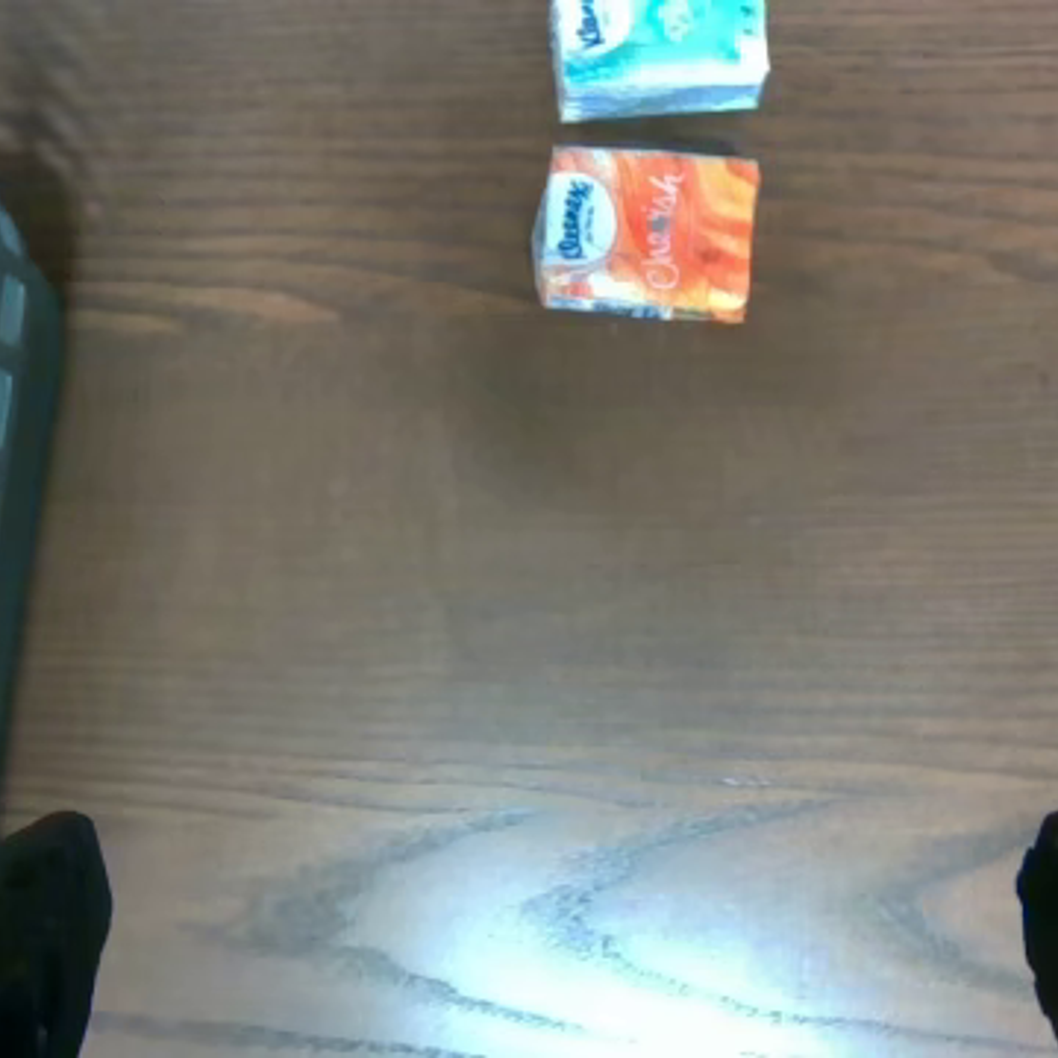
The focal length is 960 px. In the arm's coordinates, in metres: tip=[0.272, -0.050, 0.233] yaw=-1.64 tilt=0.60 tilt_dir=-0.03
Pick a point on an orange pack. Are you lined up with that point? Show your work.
Orange pack: at (648, 210)
Going straight down, the gripper lands at: (569, 725)
Offset right in the picture ≈ 0.026 m
Offset up in the picture ≈ 0.176 m
Picture right, in the arm's axes = (cos(yaw), sin(yaw)) = (cos(-1.64), sin(-1.64)) = (-0.069, -0.998)
Picture up, in the arm's axes = (-sin(yaw), cos(yaw)) = (0.998, -0.069)
Move = offset right * picture right + offset up * picture up = 0.026 * (-0.069, -0.998) + 0.176 * (0.998, -0.069) = (0.174, -0.038) m
Goal = tip + move = (0.272, -0.050) + (0.174, -0.038) = (0.446, -0.088) m
Length of the move = sqrt(0.174^2 + (-0.038)^2) = 0.178 m
Lined up (within 0.02 m)? 0.178 >= 0.02, so no
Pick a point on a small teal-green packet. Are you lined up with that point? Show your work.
Small teal-green packet: at (653, 57)
Going straight down, the gripper lands at: (569, 725)
Offset right in the picture ≈ 0.028 m
Offset up in the picture ≈ 0.232 m
Picture right, in the arm's axes = (cos(yaw), sin(yaw)) = (cos(-1.64), sin(-1.64)) = (-0.069, -0.998)
Picture up, in the arm's axes = (-sin(yaw), cos(yaw)) = (0.998, -0.069)
Move = offset right * picture right + offset up * picture up = 0.028 * (-0.069, -0.998) + 0.232 * (0.998, -0.069) = (0.230, -0.044) m
Goal = tip + move = (0.272, -0.050) + (0.230, -0.044) = (0.502, -0.094) m
Length of the move = sqrt(0.230^2 + (-0.044)^2) = 0.234 m
Lined up (within 0.02 m)? 0.234 >= 0.02, so no
